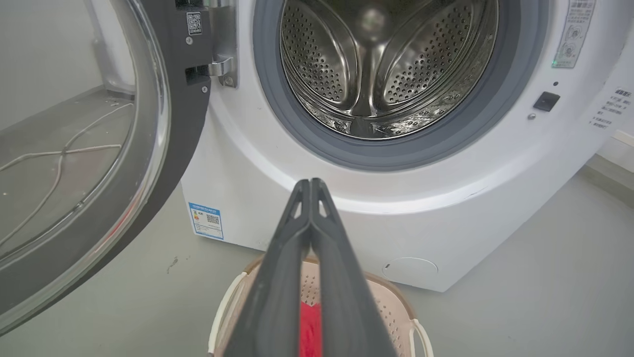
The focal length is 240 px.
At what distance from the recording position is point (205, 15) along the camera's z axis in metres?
0.26

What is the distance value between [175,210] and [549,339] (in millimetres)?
984

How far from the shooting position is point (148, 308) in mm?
477

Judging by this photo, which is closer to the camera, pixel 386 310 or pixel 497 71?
pixel 497 71

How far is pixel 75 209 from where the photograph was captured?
0.23 m

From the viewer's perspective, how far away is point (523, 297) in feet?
2.04

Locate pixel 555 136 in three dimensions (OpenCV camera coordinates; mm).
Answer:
(315, -47, 307)

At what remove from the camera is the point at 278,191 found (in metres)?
0.44

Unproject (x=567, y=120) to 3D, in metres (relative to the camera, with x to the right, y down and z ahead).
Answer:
(0.320, -0.065, 0.295)

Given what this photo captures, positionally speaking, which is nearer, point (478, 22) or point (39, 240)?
point (39, 240)

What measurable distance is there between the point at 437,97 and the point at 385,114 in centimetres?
14.4

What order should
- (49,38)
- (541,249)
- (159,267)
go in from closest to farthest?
(49,38)
(159,267)
(541,249)

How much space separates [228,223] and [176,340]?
0.754 ft

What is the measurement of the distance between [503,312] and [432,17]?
0.74 m

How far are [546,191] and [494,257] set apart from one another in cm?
45.5

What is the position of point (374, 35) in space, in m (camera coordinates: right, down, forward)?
(0.153, -0.349, 0.623)

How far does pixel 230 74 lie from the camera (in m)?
0.34

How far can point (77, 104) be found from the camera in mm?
204

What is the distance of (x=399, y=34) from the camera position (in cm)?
61.4

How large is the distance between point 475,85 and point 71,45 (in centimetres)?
45.4

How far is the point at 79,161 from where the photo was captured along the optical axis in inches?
8.98

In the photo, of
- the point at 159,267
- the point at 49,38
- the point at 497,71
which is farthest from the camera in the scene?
the point at 159,267

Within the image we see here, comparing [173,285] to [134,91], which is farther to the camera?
[173,285]
